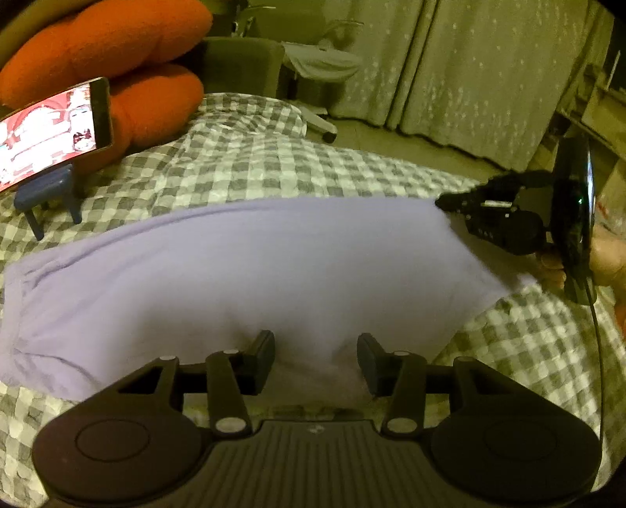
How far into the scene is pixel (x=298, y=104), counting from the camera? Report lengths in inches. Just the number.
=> 53.4
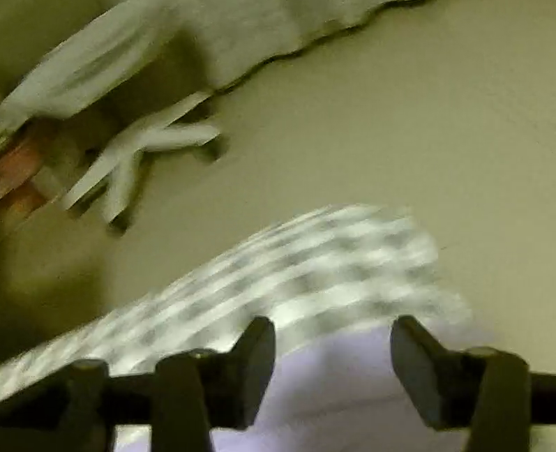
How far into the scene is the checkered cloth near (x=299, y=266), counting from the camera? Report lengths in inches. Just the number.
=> 10.2
